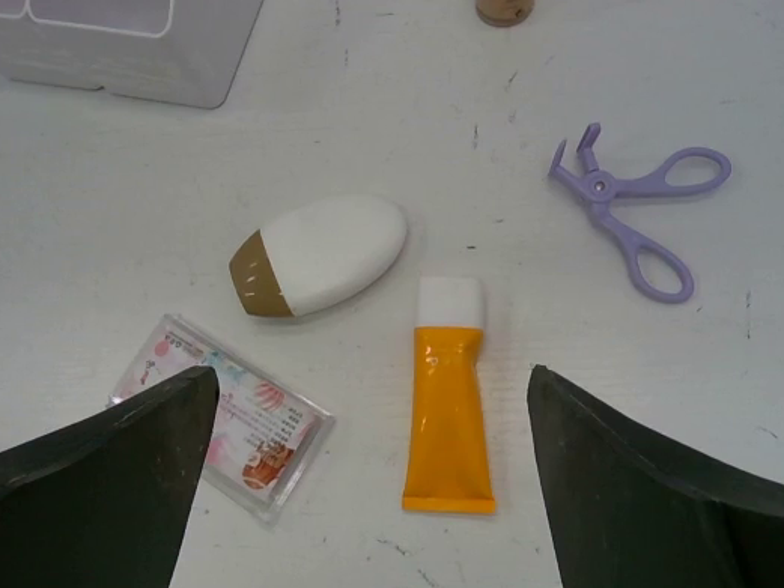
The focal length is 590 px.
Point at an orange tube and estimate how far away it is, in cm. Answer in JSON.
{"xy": [452, 415], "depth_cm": 28.4}
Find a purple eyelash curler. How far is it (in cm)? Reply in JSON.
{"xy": [601, 187], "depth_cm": 31.0}
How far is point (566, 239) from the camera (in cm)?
31.8
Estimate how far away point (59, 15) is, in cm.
35.1
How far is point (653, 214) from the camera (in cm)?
31.3
